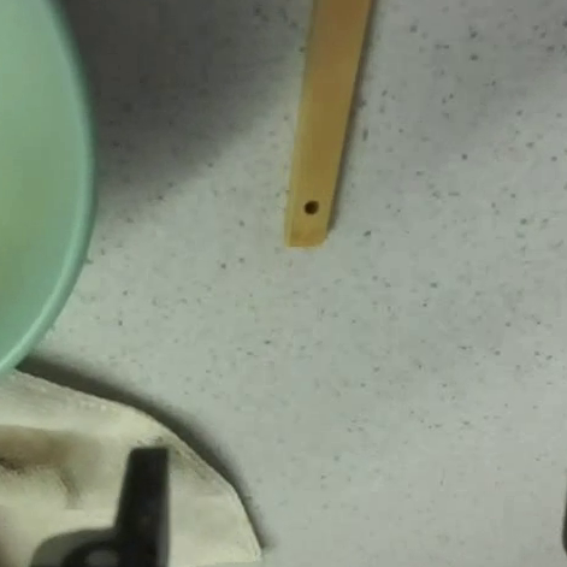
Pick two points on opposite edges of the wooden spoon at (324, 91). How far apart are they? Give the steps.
Actual size ≈ 1.8 cm
Edge pixels: (299, 88), (357, 95)
Apparent size = √((357 − 299)² + (95 − 88)²) = 58 px
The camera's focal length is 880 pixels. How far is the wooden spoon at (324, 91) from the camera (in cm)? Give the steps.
Depth = focal length × actual size / apparent size = 880 × 1.8 / 58 = 27.3 cm
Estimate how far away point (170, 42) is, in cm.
25.7
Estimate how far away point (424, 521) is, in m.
0.419
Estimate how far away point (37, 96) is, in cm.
20.2
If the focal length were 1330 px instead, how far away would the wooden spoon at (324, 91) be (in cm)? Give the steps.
Depth = focal length × actual size / apparent size = 1330 × 1.8 / 58 = 41.3 cm
